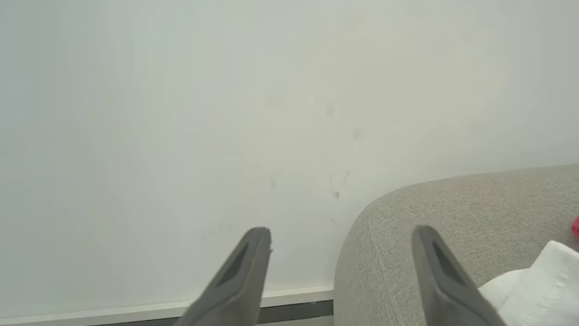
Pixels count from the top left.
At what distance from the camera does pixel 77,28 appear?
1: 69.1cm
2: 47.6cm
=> 2: 47.6cm
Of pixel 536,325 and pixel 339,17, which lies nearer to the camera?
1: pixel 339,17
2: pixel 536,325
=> 2: pixel 536,325
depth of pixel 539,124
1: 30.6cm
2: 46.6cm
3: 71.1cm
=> 2: 46.6cm
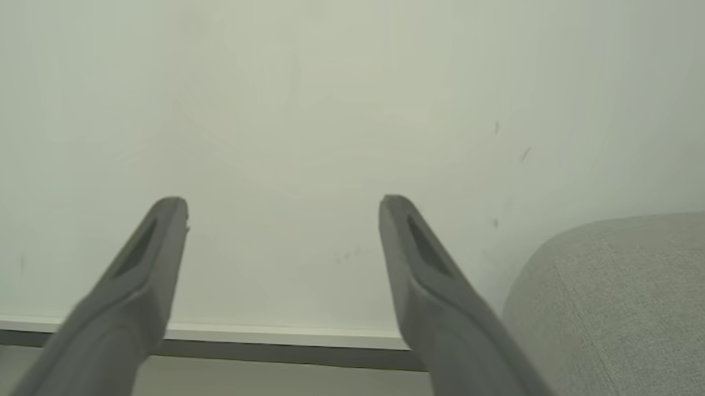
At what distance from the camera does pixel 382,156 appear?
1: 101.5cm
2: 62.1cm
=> 2: 62.1cm
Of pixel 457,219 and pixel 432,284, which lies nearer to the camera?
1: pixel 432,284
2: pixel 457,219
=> 1: pixel 432,284
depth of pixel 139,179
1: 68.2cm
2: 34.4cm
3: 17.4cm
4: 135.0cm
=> 1: 68.2cm
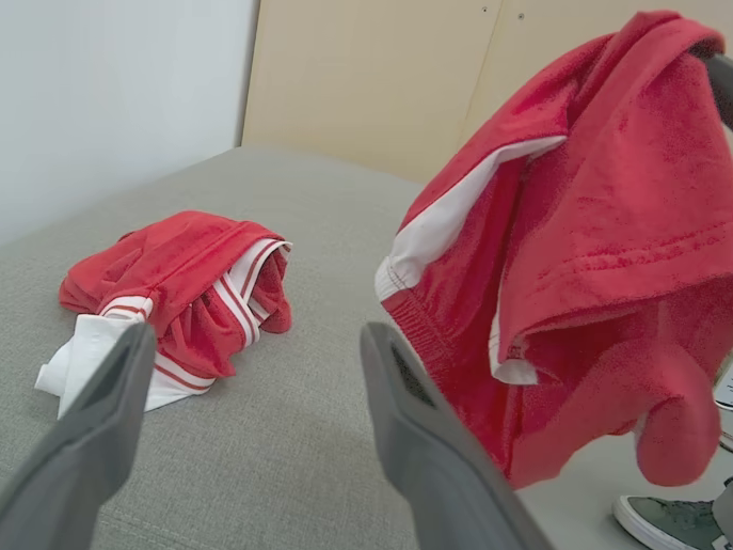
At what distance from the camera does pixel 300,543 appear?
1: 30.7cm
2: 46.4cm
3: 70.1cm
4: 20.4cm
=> 1: 30.7cm
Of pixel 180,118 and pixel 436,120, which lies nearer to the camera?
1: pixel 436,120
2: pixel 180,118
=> 2: pixel 180,118
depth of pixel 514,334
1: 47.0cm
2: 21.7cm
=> 2: 21.7cm
